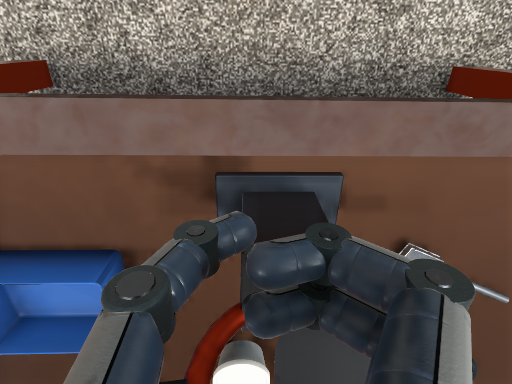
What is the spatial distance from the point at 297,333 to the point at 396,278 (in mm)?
115

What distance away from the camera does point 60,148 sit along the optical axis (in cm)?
31.2

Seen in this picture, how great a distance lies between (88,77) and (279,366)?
1241mm

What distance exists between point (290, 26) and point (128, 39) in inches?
22.67

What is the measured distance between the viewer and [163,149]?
31.6 centimetres

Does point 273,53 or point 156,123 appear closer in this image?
point 156,123

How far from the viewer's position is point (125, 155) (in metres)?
0.339

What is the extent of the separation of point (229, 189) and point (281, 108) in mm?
114

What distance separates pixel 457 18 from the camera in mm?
1029

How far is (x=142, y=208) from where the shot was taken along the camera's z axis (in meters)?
0.372

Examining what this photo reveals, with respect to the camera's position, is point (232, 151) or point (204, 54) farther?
point (204, 54)

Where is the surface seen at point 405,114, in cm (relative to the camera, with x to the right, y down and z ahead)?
(15.8, -8.2, 30.6)

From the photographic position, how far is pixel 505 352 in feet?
1.747

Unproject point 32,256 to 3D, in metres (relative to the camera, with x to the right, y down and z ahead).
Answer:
(-0.293, 0.085, 0.380)

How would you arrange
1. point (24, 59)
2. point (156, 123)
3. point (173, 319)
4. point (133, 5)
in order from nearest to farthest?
point (173, 319), point (156, 123), point (133, 5), point (24, 59)

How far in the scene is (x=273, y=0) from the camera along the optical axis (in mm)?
988

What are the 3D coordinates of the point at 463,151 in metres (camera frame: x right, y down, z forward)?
(0.234, -0.046, 0.327)

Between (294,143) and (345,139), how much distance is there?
0.056 m

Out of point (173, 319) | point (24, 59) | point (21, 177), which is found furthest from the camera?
point (24, 59)

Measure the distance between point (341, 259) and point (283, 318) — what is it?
2.5 cm

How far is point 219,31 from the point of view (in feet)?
3.365

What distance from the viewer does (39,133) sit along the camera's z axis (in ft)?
0.997
